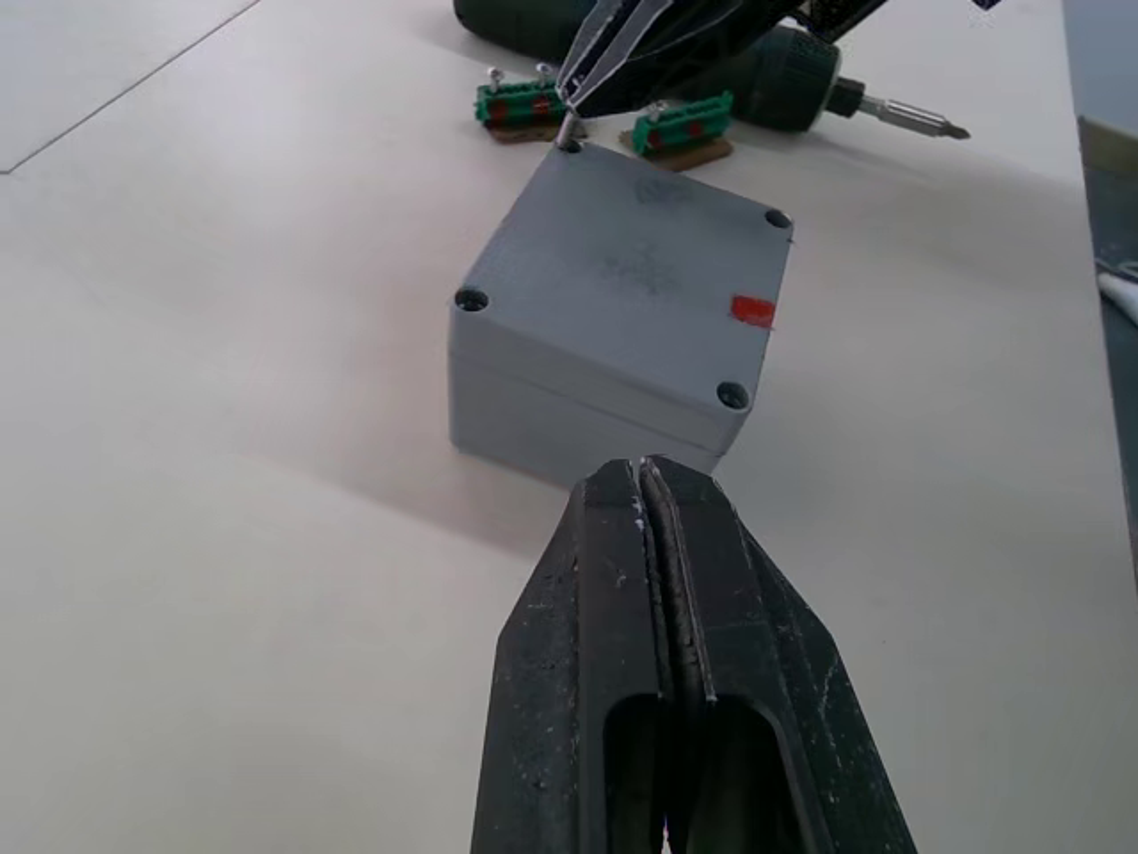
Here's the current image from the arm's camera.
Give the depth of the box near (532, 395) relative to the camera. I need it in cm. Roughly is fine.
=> Approximately 17 cm
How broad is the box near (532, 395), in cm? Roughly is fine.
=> Approximately 7 cm
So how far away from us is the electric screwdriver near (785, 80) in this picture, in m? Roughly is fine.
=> Approximately 0.30 m
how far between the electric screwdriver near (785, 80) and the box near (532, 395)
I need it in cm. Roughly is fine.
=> Approximately 21 cm
